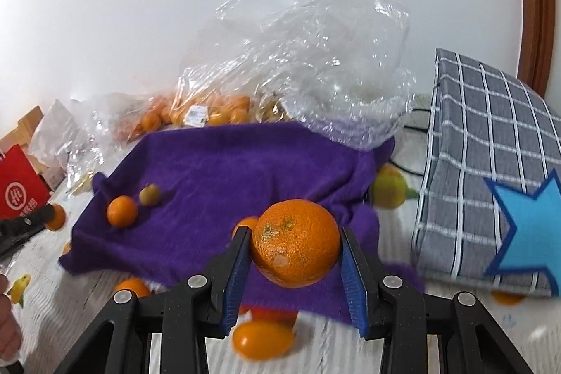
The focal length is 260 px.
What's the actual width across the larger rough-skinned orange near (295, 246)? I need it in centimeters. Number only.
4
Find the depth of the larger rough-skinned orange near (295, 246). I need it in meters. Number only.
0.10
